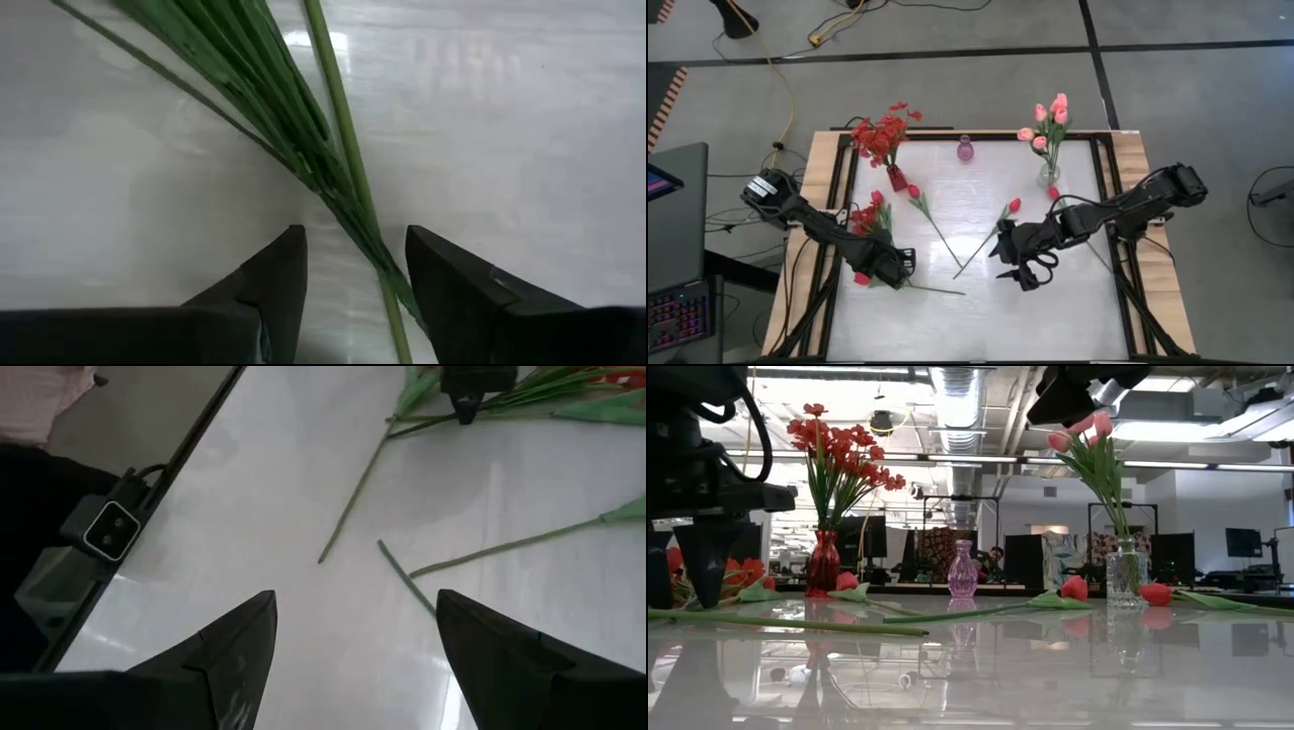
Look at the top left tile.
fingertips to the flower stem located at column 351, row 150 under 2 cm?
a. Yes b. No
b.
